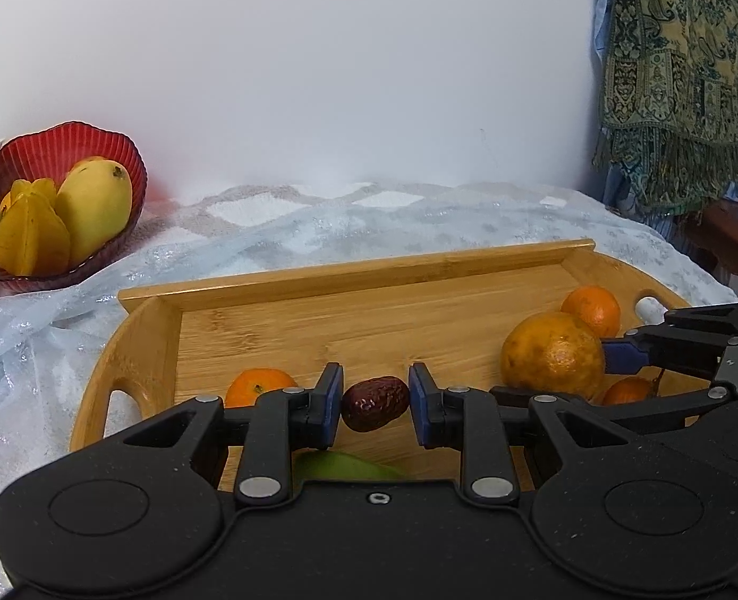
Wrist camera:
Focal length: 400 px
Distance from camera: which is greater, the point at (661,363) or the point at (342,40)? the point at (342,40)
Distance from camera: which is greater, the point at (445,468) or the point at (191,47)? the point at (191,47)
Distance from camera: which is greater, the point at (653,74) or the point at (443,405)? the point at (653,74)
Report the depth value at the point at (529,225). 40.7 cm
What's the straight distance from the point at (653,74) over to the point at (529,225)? 39.2 cm
